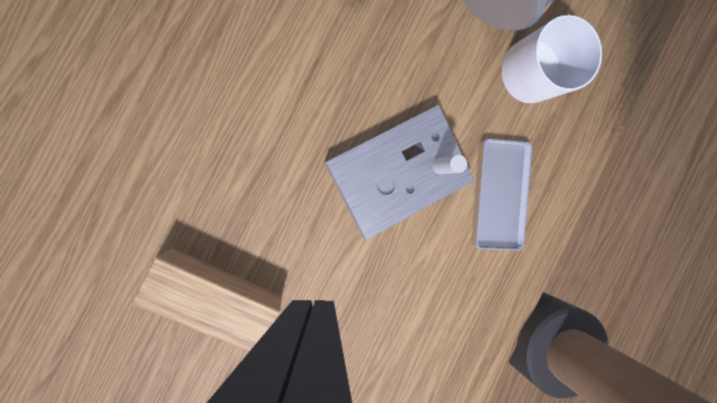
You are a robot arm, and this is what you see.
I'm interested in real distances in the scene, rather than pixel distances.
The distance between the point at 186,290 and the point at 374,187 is 17 centimeters.
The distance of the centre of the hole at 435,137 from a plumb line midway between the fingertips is 14 centimeters.
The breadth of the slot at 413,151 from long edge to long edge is 1 centimeter.
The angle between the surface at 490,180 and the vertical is 90°.
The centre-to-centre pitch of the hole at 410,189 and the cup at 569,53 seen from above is 17 centimeters.
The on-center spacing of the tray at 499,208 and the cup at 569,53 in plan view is 12 centimeters.
